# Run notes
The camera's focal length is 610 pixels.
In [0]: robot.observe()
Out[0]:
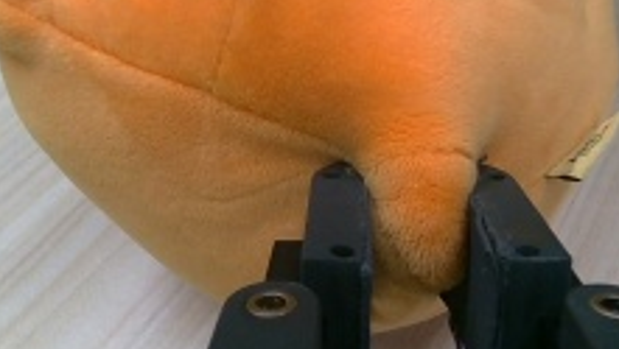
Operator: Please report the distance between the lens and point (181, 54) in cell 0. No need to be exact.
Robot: 117 mm
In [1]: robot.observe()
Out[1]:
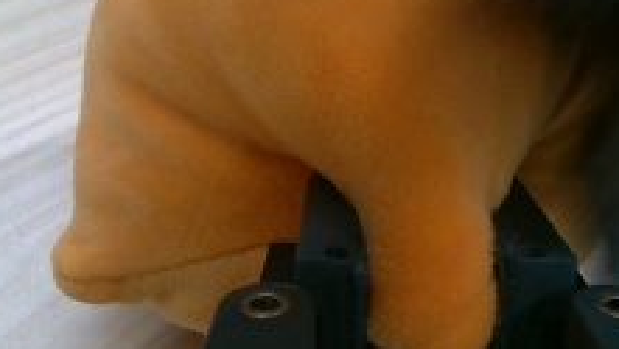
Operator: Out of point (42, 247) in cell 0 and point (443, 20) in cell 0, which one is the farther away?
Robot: point (42, 247) in cell 0
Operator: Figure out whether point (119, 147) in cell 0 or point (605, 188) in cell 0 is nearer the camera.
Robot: point (119, 147) in cell 0
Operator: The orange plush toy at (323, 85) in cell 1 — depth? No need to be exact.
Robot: 75 mm
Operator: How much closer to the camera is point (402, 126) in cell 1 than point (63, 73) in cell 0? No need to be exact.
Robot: 28 mm
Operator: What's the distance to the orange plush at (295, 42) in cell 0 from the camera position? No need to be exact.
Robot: 111 mm
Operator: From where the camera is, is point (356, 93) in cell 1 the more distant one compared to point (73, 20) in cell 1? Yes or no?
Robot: no
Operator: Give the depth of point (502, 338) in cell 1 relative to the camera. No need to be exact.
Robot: 78 mm
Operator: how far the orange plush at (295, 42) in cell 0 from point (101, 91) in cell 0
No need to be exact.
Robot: 37 mm
